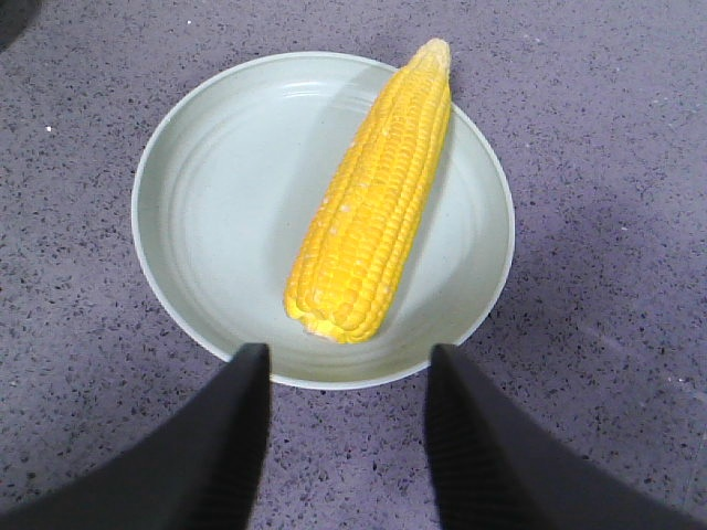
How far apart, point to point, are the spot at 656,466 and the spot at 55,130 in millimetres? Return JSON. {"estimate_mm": 356}
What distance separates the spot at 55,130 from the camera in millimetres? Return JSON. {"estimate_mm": 299}
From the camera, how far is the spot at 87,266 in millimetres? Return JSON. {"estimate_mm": 270}
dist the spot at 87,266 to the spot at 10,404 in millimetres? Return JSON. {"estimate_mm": 69}
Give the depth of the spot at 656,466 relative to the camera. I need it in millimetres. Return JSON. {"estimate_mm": 272}
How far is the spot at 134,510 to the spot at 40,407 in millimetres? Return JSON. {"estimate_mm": 218}
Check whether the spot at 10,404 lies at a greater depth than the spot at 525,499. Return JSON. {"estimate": true}
